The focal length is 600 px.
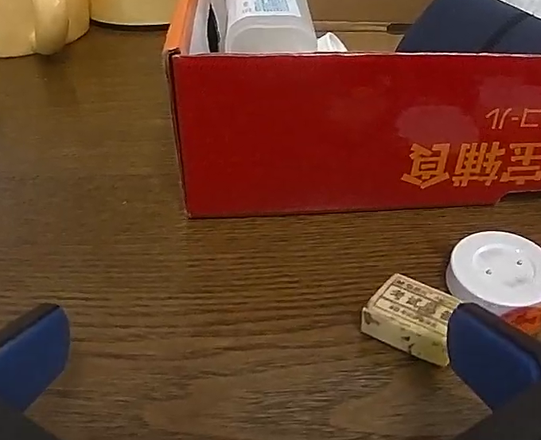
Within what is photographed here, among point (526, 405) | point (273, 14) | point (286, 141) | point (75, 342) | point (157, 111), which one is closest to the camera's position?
point (526, 405)

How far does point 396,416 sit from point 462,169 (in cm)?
10.9

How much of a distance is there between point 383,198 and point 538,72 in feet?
0.262

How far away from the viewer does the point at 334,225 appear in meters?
0.237

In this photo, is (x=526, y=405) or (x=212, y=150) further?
(x=212, y=150)

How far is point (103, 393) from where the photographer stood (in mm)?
173

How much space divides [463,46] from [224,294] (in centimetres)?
18.1

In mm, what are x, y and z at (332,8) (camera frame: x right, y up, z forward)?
(46, 153, 413)

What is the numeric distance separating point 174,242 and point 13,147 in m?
0.125

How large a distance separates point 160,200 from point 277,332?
0.089m

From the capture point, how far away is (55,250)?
0.743ft

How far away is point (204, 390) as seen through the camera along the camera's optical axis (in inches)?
6.89

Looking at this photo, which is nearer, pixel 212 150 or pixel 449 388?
pixel 449 388

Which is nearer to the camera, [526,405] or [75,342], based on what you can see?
[526,405]

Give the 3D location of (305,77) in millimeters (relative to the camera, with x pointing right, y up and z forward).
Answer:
(12, 49, 202)

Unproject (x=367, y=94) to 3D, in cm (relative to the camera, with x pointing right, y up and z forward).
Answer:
(3.5, 4.4, 20.7)

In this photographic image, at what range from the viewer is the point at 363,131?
217 millimetres

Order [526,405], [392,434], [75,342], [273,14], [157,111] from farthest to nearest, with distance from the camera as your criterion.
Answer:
[157,111], [273,14], [75,342], [392,434], [526,405]

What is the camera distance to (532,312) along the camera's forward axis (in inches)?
7.01

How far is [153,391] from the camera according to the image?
17.4cm

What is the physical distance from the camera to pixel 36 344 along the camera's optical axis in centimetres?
12.5

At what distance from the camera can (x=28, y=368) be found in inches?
4.76

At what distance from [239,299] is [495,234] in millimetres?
99
